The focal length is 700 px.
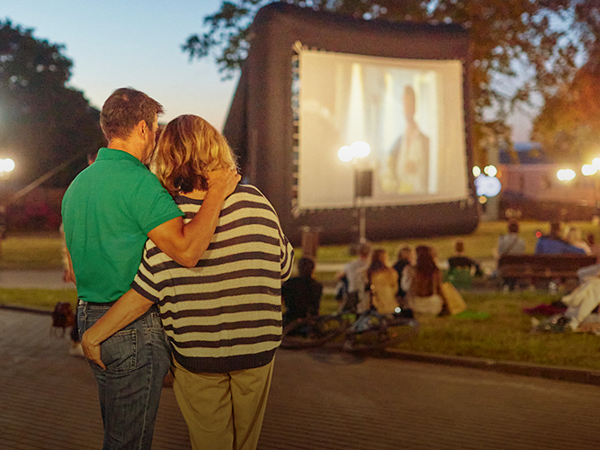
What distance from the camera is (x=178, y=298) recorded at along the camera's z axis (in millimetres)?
2460

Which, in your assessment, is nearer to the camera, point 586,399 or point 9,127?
point 586,399

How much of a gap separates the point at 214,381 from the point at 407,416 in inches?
142

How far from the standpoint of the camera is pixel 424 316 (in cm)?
1069

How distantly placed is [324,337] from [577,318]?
333 centimetres

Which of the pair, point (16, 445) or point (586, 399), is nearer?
point (16, 445)

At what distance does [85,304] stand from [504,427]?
3960mm

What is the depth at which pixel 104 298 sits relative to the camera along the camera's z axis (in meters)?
2.53

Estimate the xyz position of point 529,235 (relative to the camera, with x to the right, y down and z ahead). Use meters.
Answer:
(10.90, 0.49, 33.75)

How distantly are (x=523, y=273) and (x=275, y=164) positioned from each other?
844cm

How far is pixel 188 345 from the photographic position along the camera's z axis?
249cm

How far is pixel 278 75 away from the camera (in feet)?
66.8

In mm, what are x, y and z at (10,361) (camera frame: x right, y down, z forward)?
(-3320, 1562, 8006)

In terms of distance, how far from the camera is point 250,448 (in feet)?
8.74

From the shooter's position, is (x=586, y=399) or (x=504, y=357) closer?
(x=586, y=399)

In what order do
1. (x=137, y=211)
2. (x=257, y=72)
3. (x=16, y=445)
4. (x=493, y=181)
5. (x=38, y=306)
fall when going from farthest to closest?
(x=493, y=181) → (x=257, y=72) → (x=38, y=306) → (x=16, y=445) → (x=137, y=211)

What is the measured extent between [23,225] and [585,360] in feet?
121

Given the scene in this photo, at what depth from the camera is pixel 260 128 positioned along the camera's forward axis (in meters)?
20.4

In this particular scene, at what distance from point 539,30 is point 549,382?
2663 cm

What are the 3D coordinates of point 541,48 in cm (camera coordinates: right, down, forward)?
(1048, -769, 3090)

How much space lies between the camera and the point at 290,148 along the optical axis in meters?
20.5

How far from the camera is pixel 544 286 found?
46.9 feet

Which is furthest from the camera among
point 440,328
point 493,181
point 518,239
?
point 493,181
